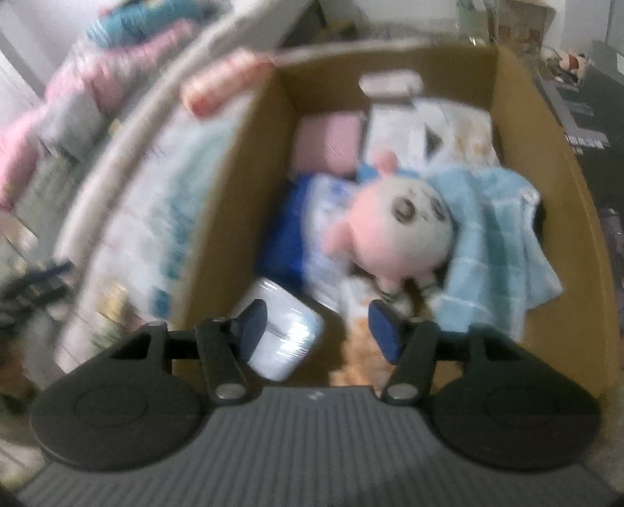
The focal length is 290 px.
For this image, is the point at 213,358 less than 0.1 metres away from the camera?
Yes.
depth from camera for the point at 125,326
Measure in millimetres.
325 millimetres.
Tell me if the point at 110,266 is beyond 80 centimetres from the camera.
No.
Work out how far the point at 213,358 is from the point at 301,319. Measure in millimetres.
141 millimetres.
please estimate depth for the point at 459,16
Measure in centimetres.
108.7 centimetres.
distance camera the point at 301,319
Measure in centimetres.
20.7 centimetres.
